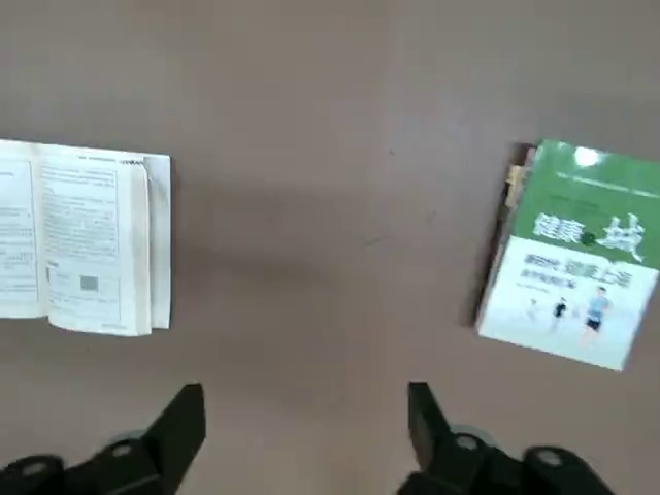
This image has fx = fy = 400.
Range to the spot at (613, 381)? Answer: around 52.2 cm
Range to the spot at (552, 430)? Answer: around 54.4 cm
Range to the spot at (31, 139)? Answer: around 52.8 cm
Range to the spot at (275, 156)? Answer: around 50.3 cm
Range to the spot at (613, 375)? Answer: around 52.1 cm
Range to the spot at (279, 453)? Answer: around 59.2 cm
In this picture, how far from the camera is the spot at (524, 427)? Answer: around 54.7 cm
